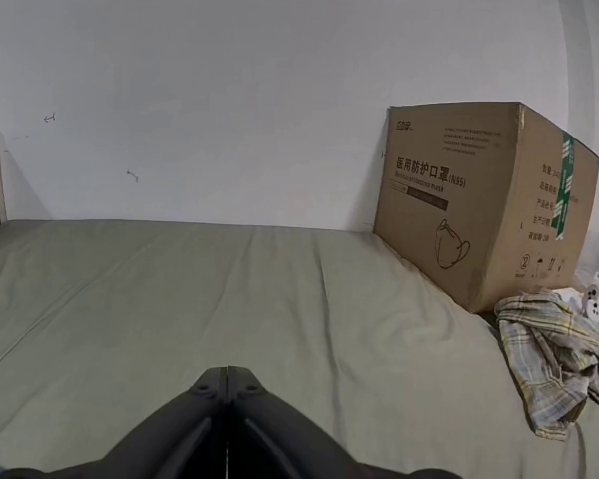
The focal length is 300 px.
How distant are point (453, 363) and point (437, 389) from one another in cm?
8.6

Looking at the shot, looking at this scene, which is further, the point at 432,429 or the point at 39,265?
the point at 39,265

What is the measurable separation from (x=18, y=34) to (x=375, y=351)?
4.870 feet

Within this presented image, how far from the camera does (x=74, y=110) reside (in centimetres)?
77.5

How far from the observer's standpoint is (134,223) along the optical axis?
0.929 metres

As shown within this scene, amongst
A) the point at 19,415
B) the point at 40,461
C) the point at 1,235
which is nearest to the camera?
the point at 40,461

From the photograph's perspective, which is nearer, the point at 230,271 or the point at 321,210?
the point at 230,271

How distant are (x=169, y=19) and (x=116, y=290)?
0.892m

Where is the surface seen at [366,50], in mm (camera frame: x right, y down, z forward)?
(281, -688, 971)

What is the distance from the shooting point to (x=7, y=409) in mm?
197

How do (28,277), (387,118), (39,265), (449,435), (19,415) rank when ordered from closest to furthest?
1. (19,415)
2. (449,435)
3. (28,277)
4. (39,265)
5. (387,118)

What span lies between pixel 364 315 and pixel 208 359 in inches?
12.62

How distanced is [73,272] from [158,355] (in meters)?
0.353

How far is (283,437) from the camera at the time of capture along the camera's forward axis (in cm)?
6.8

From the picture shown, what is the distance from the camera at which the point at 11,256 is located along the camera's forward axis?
54.0 centimetres

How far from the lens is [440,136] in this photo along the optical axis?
2.655 ft

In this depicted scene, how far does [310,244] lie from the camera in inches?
37.06

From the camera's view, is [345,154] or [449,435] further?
[345,154]

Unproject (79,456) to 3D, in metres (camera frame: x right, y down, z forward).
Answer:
(-0.210, 0.229, 0.195)

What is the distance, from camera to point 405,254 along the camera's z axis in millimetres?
976

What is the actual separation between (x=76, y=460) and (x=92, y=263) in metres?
0.519

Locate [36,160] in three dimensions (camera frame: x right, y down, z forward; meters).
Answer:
(-0.941, -0.311, 0.781)

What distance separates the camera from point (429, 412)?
35.9cm
